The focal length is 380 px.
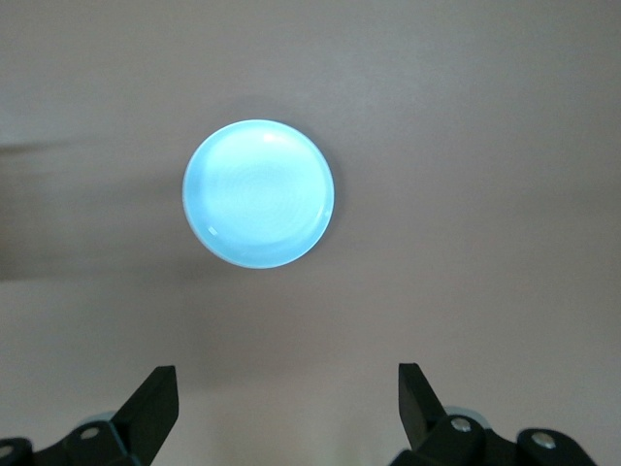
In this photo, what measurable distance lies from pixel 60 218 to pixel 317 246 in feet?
1.096

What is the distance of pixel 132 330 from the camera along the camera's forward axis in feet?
1.719

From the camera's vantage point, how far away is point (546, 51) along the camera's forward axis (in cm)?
44.8

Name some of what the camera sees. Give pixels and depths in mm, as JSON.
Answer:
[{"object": "pale-blue plate", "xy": [259, 192], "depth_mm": 480}]

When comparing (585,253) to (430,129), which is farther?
(585,253)

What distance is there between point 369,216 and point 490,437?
400 millimetres

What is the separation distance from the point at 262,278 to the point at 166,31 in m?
0.320

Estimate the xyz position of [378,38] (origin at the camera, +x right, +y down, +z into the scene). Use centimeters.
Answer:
(7.7, -23.0, 43.8)

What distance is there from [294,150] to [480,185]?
246 mm

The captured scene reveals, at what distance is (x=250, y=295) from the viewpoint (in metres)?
0.517

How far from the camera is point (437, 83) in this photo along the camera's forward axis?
0.453m

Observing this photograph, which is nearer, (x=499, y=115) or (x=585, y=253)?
(x=499, y=115)

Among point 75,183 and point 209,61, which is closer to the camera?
point 209,61

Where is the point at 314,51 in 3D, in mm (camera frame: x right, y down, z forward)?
(2, -215, 440)

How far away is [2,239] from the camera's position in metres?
0.483

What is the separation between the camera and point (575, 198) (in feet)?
1.630

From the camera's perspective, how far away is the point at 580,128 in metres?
0.473

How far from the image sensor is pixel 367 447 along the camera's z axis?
59.2 cm
